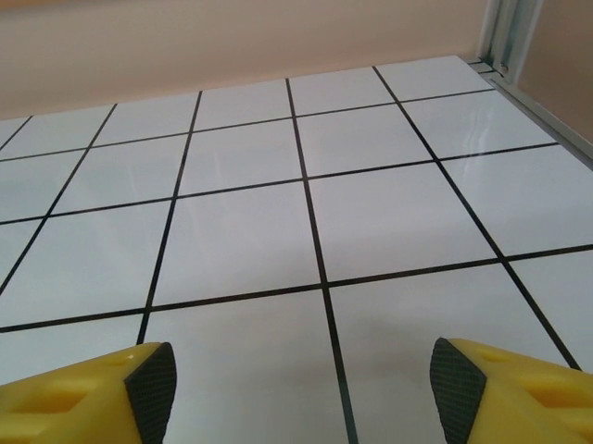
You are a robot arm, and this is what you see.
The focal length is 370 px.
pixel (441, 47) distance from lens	43.8 cm
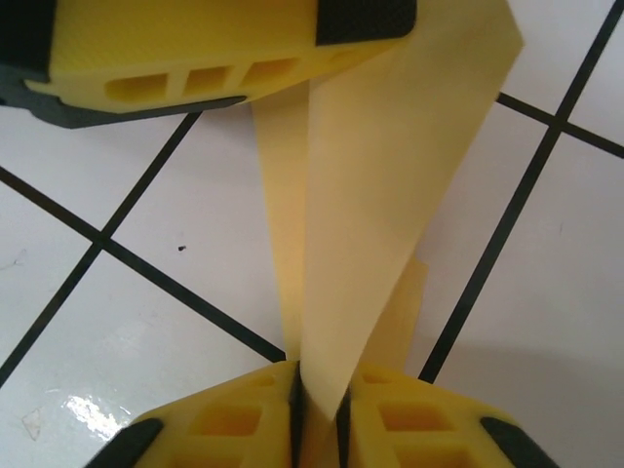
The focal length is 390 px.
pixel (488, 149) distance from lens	11.4 cm
